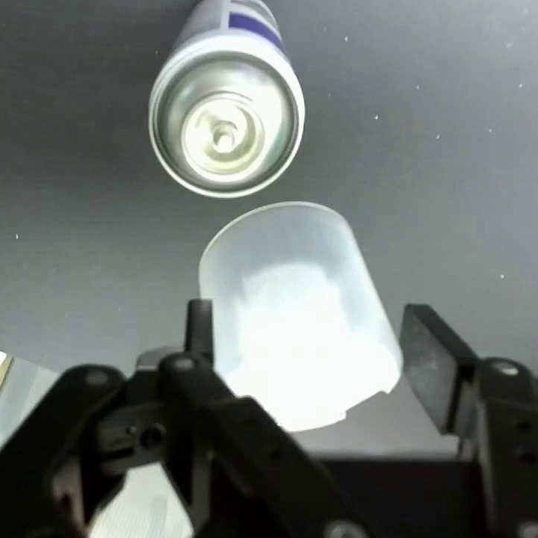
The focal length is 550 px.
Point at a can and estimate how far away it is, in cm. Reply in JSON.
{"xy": [226, 99], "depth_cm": 19.4}
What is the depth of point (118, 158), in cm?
39.7
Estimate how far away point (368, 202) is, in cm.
40.8
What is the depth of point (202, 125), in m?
0.197
